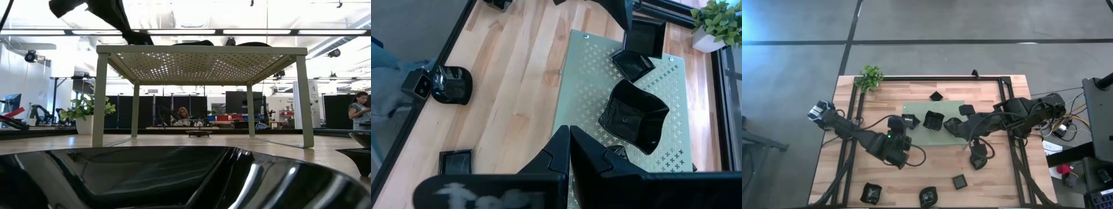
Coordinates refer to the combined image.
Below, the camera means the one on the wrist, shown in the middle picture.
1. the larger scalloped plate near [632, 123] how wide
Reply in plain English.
roughly 8.4 centimeters
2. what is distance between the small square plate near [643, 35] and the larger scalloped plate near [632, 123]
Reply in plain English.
About 13.8 centimeters, straight-line.
